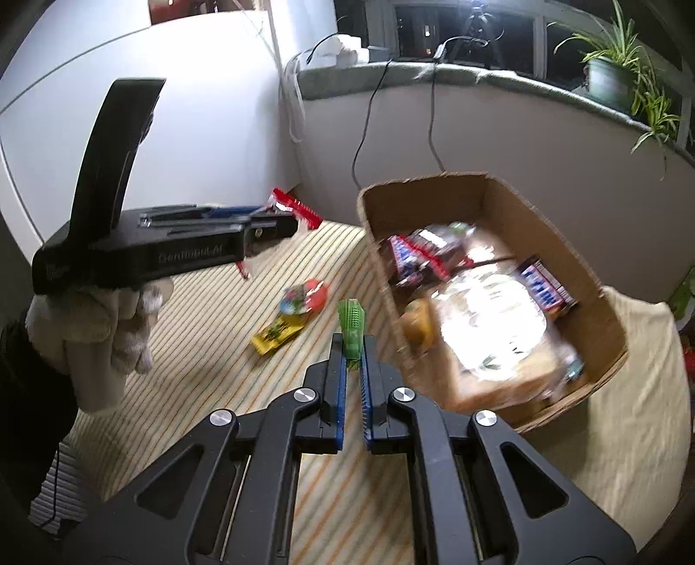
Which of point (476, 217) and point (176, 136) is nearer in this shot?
point (476, 217)

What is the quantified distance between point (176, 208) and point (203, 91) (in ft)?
1.299

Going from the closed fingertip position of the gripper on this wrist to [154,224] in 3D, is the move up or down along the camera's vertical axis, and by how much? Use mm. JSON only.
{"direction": "up", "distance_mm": 63}

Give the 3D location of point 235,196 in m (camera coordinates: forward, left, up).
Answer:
(0.547, 0.257, 0.174)

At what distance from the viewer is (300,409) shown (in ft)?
0.230

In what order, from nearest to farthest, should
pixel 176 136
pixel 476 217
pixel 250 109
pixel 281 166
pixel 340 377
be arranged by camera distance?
pixel 340 377
pixel 476 217
pixel 176 136
pixel 250 109
pixel 281 166

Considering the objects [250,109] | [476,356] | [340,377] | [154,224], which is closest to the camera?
[340,377]

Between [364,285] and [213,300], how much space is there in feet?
0.544

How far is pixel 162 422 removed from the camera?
0.166 metres

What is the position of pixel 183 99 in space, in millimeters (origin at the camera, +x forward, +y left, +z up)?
(340, 306, 320)

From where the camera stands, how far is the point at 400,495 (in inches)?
5.00

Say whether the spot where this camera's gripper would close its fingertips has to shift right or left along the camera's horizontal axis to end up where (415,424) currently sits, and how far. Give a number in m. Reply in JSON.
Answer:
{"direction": "right", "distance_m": 0.017}

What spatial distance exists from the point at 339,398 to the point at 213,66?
1.952 feet

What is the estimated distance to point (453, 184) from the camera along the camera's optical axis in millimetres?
282

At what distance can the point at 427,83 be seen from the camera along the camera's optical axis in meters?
0.397

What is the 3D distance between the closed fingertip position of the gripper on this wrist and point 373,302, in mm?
117

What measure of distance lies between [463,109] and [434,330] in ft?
1.456

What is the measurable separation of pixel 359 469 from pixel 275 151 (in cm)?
66.5

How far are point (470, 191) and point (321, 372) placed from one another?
0.928 ft

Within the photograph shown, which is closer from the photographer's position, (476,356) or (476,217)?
(476,356)

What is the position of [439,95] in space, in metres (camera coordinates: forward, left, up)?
(0.405, -0.170, 0.338)

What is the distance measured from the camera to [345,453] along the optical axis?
6.05 inches

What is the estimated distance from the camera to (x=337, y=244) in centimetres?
30.9

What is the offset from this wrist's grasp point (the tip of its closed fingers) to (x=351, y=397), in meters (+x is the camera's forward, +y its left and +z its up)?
(0.055, 0.000, -0.055)

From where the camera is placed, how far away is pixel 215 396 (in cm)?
18.8

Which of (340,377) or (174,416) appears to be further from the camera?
(174,416)

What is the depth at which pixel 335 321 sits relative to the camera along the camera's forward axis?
0.771ft
